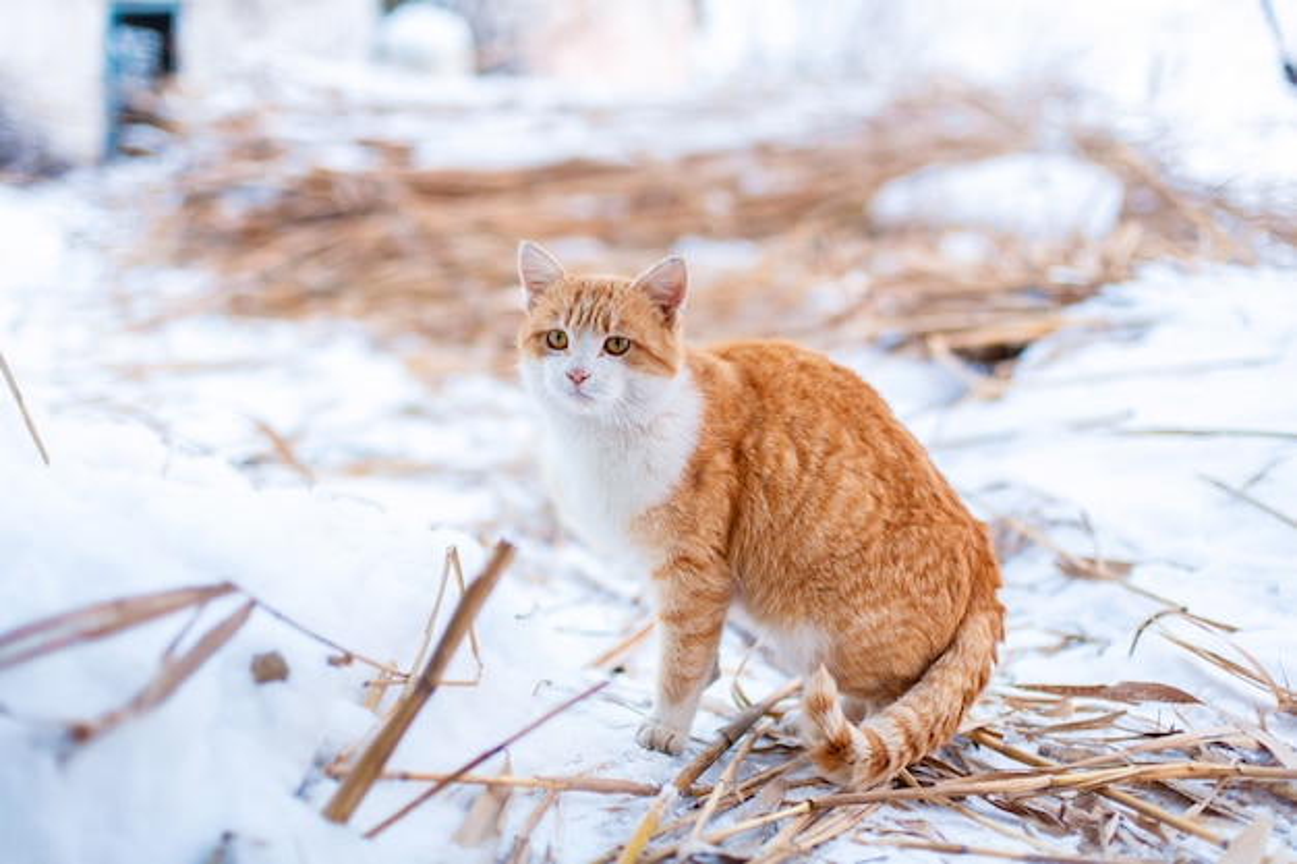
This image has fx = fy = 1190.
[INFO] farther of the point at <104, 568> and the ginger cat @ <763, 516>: ginger cat @ <763, 516>
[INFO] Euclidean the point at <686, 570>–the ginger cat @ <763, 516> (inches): 2.2
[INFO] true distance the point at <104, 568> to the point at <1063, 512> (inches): 27.5
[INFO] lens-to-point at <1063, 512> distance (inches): 36.5
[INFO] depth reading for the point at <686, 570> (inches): 28.0
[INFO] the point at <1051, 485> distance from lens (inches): 38.0
